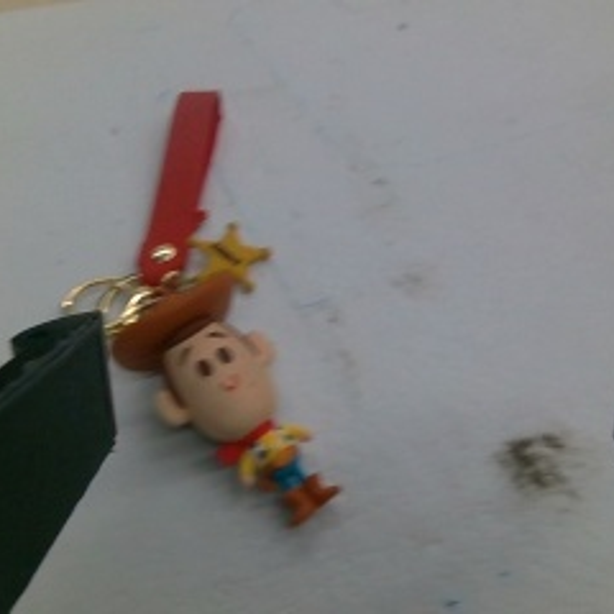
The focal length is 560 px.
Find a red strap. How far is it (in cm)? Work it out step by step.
Pixel: (180, 213)
Edge pixels: (159, 183), (201, 193)
Size in the image = √((201 - 159)² + (193 - 183)²) = 43 px
Real size ≈ 1.7 cm
Depth = focal length · real size / size in the image = 560 · 1.7 / 43 = 22.1 cm
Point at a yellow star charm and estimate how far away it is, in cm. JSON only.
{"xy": [231, 257], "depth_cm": 19.8}
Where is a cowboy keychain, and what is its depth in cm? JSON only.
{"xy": [175, 338], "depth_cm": 15.2}
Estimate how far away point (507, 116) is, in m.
0.270
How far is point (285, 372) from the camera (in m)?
0.175
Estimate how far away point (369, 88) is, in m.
0.279
